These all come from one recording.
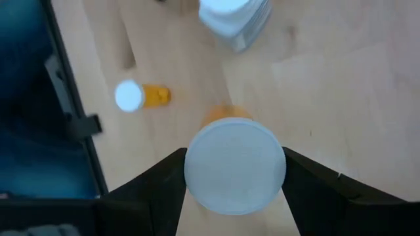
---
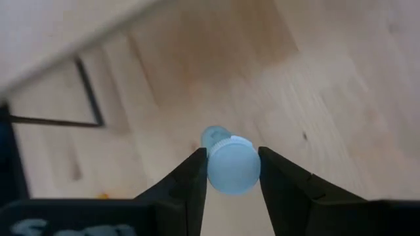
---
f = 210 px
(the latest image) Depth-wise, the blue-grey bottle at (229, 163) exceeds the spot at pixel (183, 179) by twenty-six millimetres.
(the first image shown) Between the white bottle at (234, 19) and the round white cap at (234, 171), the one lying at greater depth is the white bottle.
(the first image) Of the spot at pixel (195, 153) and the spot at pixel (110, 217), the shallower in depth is the spot at pixel (110, 217).
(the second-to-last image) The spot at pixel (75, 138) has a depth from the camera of two hundred sixty-four millimetres.
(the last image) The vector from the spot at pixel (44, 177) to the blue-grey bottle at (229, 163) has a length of three hundred twenty-nine millimetres.
